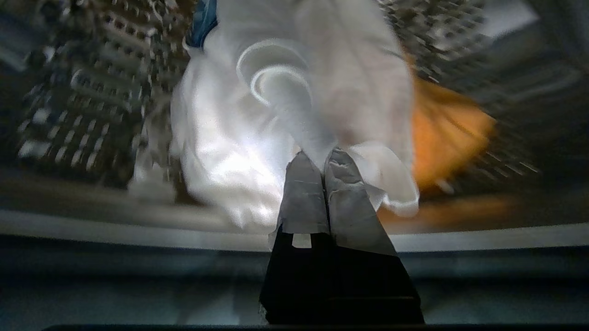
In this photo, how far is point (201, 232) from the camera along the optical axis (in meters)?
0.21

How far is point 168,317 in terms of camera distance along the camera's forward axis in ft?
0.61

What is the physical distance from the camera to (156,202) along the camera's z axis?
7.89 inches

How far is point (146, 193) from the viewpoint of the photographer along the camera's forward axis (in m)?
0.20
